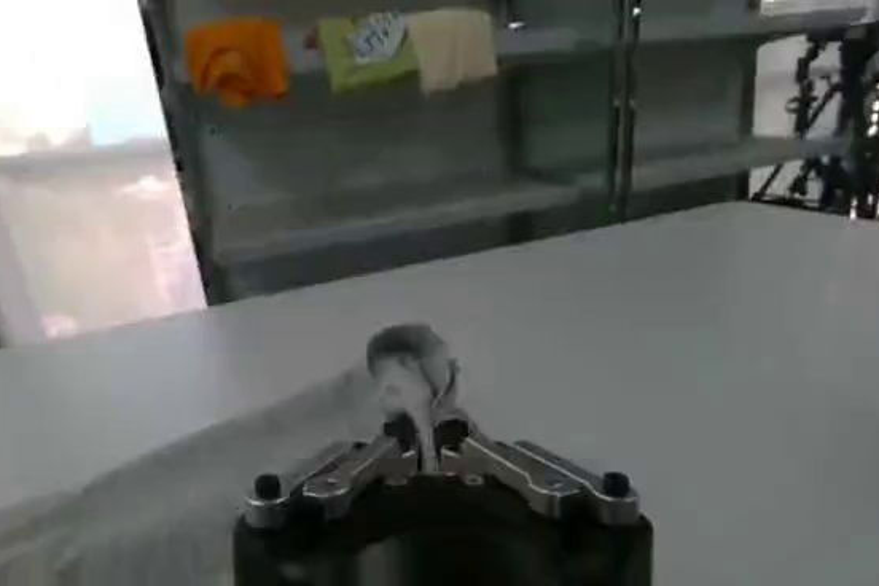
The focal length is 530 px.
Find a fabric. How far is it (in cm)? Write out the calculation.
Pixel: (238, 66)
Endpoints: (190, 72), (284, 54)
Span in pixels = √((284 − 190)² + (72 − 54)²) = 96 px
Real span ≈ 18.1 cm
Depth = focal length × real span ÷ span in pixels = 530 × 18.1 ÷ 96 = 99.9 cm
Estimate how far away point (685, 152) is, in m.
1.699
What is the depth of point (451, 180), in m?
1.521
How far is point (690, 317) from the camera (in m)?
0.454
